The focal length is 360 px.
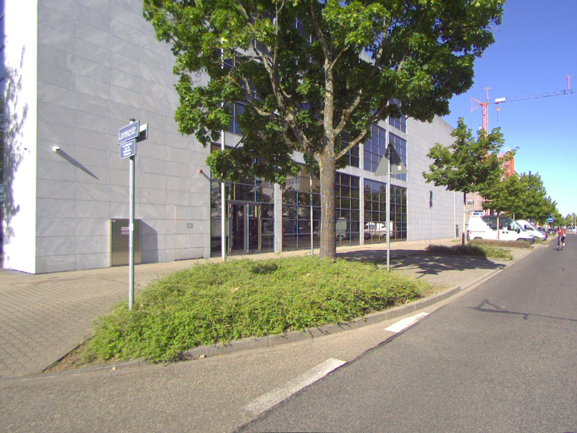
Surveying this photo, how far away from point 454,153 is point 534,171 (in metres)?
32.7

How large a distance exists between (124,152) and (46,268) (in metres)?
9.27

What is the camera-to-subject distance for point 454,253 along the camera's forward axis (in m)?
18.2

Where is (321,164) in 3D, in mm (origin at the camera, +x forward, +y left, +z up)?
(8655, -796, 1213)

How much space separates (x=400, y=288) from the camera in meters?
7.30

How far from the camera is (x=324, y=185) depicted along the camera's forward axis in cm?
859

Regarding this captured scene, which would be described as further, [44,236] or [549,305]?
[44,236]

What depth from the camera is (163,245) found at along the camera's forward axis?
14858 millimetres

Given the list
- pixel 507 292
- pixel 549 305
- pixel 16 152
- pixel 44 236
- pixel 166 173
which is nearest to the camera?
pixel 549 305

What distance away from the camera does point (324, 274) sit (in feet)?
22.7

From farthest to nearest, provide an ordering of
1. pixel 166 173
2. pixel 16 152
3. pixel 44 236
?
pixel 166 173 → pixel 16 152 → pixel 44 236

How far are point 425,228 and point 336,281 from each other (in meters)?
38.6

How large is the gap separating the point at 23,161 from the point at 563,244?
103 feet

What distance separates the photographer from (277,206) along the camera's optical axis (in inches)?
814

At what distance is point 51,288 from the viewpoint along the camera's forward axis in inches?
318

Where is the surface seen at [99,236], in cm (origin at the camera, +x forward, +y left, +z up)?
(1287, 676, -70)

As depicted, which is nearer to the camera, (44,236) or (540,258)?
(44,236)

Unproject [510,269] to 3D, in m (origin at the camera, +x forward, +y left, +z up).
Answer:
(12.84, -8.16, -1.86)

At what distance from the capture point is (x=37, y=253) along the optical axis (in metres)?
11.4

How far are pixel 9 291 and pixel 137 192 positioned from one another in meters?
6.64

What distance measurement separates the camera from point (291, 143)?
1102 cm

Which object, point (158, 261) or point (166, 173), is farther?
point (166, 173)

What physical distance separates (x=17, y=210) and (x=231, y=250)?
867 cm
